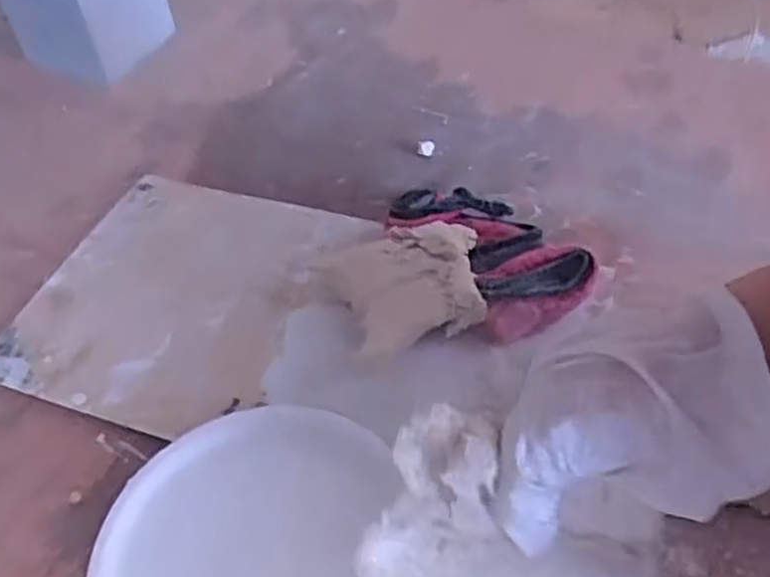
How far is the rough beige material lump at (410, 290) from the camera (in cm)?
55.9
